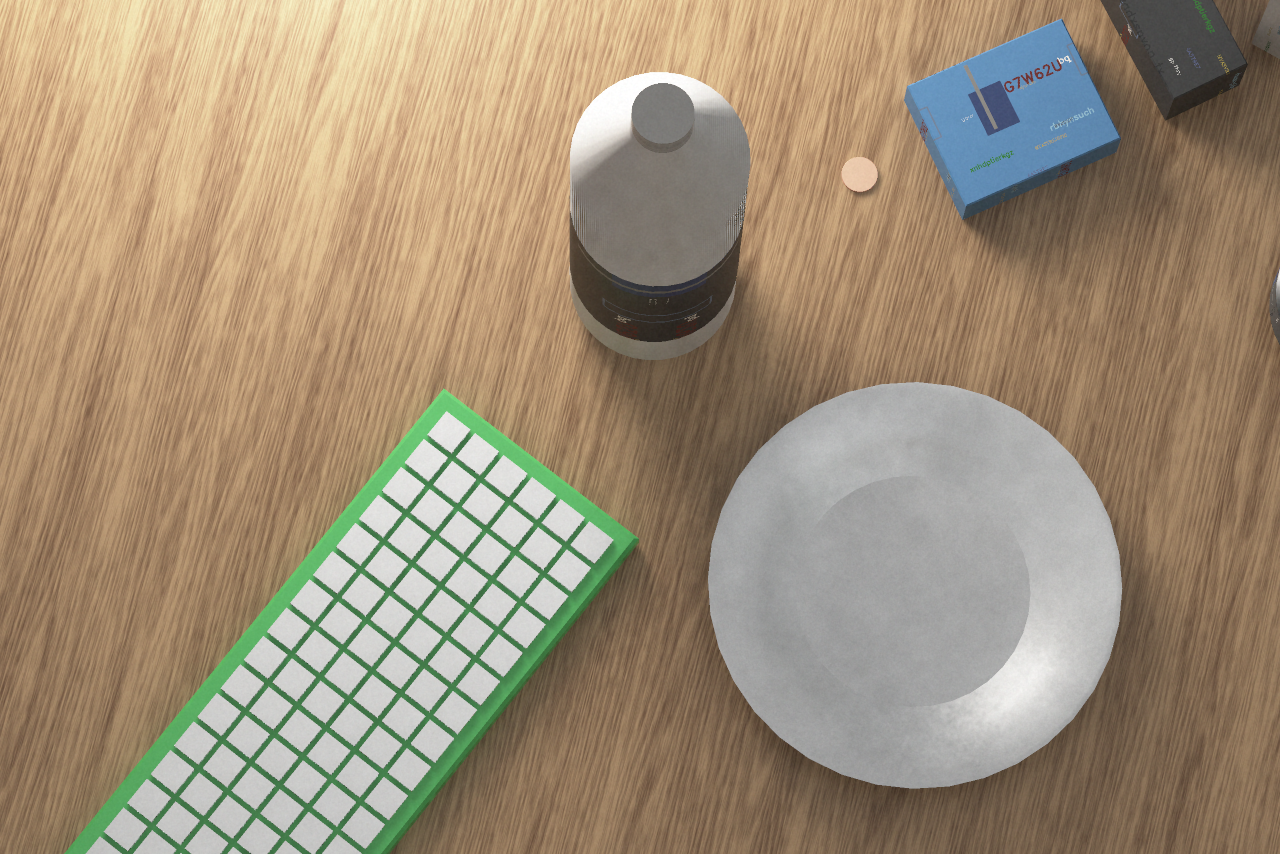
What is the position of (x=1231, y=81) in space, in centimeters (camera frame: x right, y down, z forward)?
(31.4, -18.3, 282.8)

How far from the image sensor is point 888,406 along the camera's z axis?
2.785 metres

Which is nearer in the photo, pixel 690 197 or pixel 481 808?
pixel 690 197

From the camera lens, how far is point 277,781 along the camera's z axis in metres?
2.741

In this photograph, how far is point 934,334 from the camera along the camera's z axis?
2.814 m

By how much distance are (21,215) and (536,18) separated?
0.964ft

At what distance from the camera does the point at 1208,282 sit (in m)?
2.822

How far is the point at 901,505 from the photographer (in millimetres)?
2788

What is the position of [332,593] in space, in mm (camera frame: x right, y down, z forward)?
(-160, 86, 2764)

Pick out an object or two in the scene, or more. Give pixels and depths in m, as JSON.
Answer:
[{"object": "coin", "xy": [859, 174], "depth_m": 2.831}, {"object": "box", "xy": [1012, 119], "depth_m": 2.812}]

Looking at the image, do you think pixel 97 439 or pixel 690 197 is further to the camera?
pixel 97 439

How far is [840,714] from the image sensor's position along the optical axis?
2757mm

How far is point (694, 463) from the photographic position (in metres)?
2.796

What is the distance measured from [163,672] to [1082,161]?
1.818ft

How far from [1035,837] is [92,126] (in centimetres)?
62.5

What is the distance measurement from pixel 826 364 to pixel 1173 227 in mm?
200

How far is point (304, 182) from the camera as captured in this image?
2.828 metres
